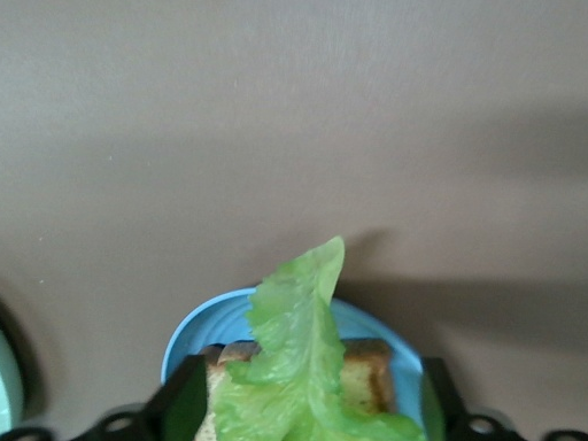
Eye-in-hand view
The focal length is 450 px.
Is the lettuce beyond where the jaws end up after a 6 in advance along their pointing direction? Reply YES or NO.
NO

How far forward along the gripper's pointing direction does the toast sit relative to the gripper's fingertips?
The toast: 3 in.

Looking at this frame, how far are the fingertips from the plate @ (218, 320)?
It measures 5 in.

